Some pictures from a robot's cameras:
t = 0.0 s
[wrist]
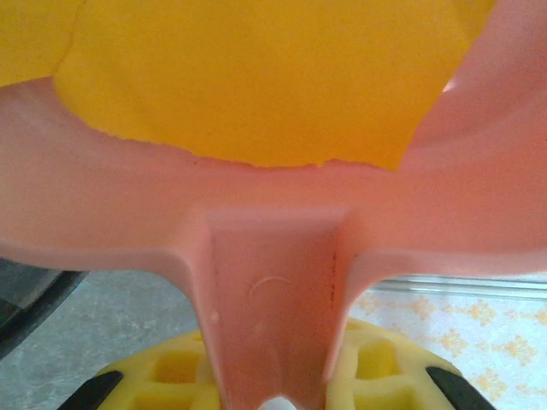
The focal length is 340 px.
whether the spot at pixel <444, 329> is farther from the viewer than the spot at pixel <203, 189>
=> Yes.
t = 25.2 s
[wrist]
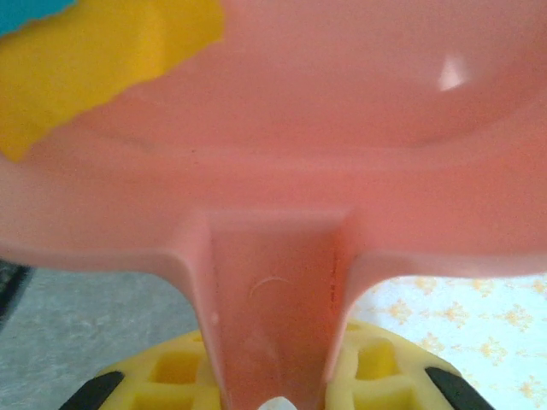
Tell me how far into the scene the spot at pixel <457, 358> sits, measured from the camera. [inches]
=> 28 inches.
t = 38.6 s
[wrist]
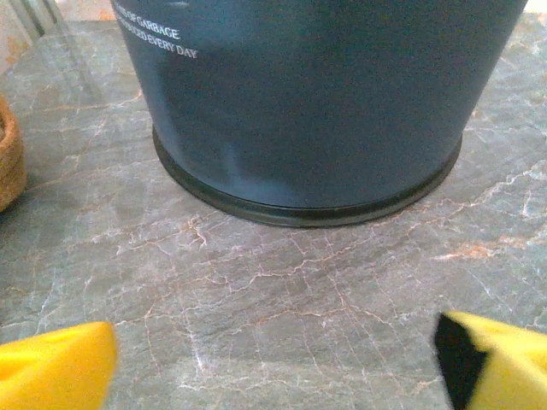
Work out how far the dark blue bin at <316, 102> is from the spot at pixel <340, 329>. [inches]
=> 4 inches.
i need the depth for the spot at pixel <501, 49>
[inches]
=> 6 inches.
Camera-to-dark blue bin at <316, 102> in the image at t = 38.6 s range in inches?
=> 5 inches.
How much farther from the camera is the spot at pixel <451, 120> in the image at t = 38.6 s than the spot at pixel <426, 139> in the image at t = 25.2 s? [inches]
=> 4 inches.
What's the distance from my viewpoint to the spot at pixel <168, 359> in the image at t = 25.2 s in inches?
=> 3 inches.
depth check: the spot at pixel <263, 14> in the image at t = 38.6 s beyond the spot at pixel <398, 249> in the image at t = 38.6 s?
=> No.
